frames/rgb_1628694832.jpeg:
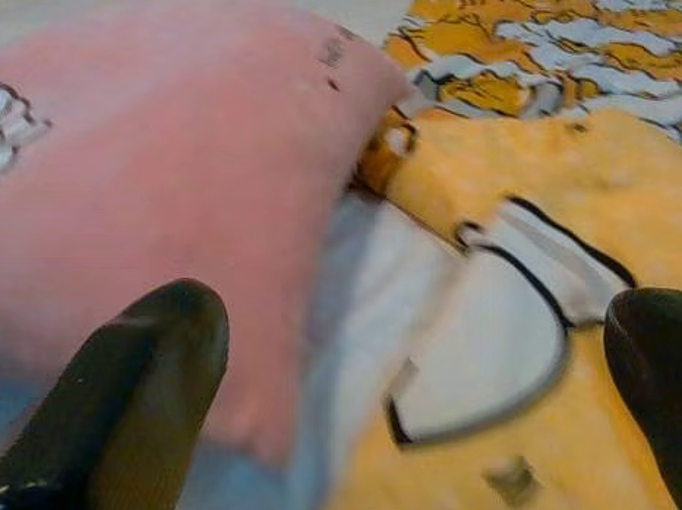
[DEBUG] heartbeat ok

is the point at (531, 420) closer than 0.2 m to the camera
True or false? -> false
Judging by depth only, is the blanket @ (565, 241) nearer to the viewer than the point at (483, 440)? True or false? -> false
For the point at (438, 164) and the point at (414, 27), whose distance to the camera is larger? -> point at (414, 27)
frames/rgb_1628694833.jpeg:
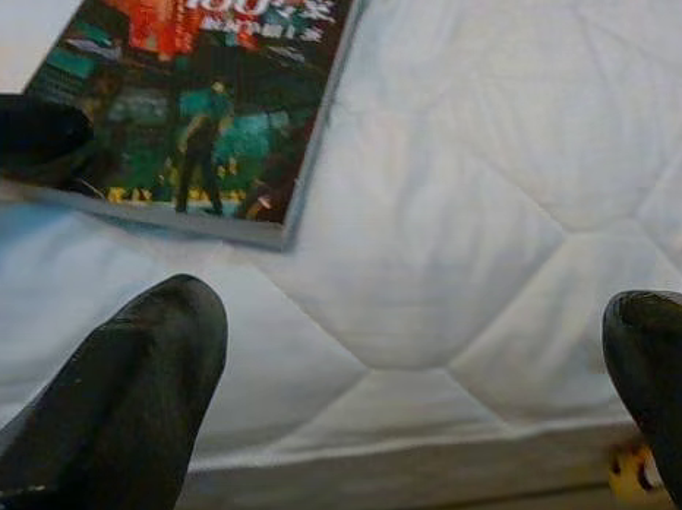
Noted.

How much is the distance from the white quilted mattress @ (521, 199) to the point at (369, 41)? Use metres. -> 0.120
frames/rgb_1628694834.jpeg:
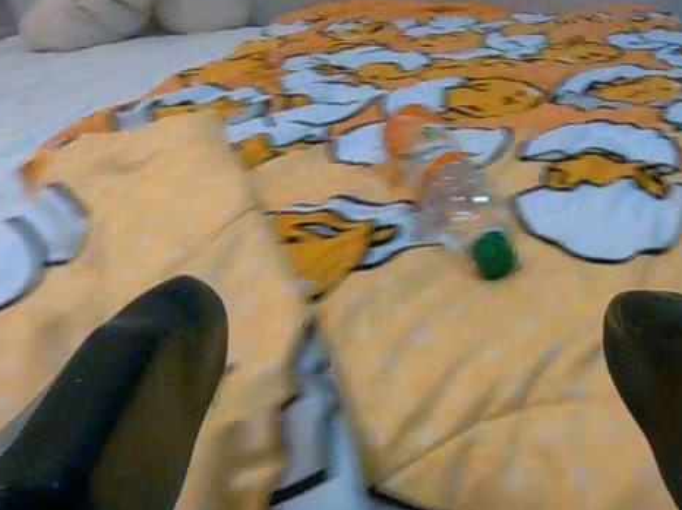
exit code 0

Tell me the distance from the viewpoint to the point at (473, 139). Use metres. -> 0.558
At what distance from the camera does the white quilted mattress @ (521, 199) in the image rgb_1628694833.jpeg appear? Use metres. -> 0.277
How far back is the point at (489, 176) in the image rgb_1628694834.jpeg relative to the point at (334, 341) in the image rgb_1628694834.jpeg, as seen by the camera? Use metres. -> 0.150
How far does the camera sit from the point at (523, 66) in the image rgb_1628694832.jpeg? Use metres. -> 0.686
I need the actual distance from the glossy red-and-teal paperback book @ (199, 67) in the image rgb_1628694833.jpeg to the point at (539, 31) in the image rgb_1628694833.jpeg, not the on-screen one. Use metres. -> 0.181
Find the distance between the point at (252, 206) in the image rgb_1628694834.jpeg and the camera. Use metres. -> 0.378
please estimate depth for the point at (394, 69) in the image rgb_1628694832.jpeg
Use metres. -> 0.479
